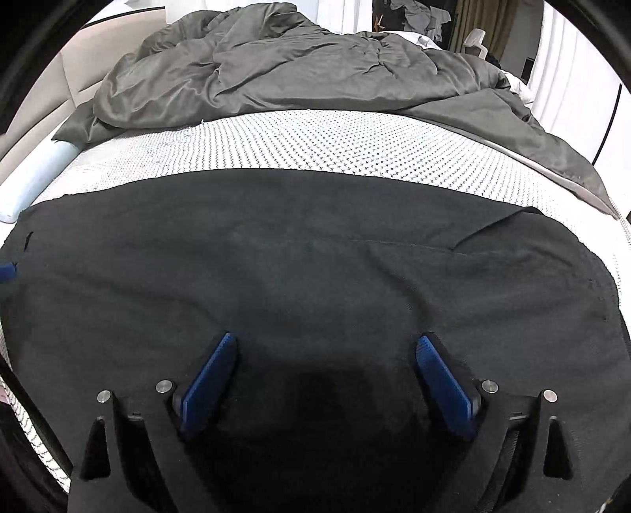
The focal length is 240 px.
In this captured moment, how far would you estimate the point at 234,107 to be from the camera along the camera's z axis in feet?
1.18

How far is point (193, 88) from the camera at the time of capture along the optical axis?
1.156 feet

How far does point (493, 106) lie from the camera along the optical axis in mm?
315

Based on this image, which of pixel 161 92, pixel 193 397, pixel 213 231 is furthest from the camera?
pixel 161 92

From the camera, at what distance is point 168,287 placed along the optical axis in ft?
0.45

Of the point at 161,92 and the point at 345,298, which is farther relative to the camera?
the point at 161,92

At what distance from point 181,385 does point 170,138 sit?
0.47 meters

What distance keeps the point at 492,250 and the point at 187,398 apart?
0.21m

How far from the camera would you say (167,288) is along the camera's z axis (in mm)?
137

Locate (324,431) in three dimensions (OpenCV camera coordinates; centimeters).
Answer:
(0.1, 7.5, 9.4)

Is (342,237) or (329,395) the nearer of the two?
(329,395)

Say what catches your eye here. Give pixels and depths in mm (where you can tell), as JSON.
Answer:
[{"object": "beige headboard", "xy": [98, 47]}, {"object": "white patterned mattress", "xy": [315, 142]}, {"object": "crumpled grey duvet", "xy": [296, 67], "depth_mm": 364}, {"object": "pale blue bolster", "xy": [35, 177]}]

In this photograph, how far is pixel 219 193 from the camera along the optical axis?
0.20m

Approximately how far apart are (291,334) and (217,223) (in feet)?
0.35

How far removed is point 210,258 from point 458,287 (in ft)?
0.54

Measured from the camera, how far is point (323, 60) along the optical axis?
367mm

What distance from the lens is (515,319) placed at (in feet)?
0.40

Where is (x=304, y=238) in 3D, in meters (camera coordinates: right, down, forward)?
(-0.013, -0.021, 0.164)
